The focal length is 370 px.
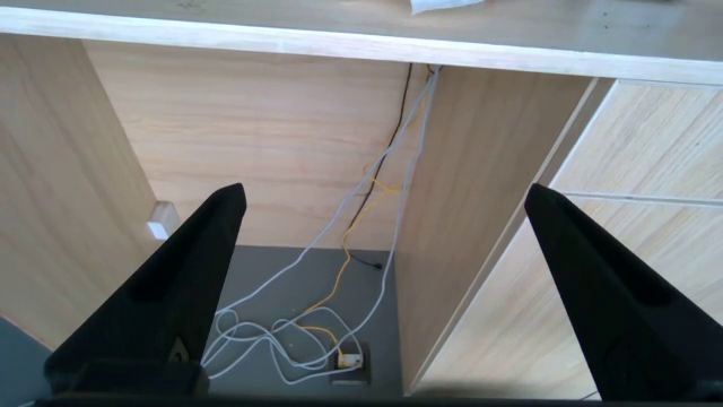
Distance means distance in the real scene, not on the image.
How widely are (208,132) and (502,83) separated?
757 millimetres

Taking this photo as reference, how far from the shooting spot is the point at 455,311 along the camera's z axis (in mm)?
658

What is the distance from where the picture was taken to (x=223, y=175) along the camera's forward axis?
1.107 metres

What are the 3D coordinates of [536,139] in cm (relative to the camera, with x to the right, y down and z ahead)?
(18.6, -7.6, 41.4)

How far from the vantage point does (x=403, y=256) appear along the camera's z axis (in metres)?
1.171

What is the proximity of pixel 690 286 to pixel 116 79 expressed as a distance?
115.3cm

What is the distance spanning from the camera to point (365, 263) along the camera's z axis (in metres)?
1.331

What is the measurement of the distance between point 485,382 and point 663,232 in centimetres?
58.9

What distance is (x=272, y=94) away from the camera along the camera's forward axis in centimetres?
90.9

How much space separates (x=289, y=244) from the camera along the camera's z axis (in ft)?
4.424

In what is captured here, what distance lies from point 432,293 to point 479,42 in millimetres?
637

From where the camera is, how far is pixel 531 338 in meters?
0.672

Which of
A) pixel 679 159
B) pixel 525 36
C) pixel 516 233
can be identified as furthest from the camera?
pixel 516 233

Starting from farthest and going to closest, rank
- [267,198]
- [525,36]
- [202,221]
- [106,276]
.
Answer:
[267,198] > [106,276] > [525,36] > [202,221]

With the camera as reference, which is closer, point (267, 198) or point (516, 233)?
point (516, 233)

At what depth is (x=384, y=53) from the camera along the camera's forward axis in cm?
26.1

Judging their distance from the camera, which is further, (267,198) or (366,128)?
(267,198)

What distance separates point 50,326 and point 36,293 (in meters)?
0.089

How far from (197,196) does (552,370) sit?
3.447 ft

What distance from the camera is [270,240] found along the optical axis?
52.53 inches

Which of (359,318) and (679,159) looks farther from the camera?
(359,318)

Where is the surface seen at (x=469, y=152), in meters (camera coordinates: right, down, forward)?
(0.177, -0.097, 0.643)

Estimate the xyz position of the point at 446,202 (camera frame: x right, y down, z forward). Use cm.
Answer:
(16.2, -1.4, 74.8)
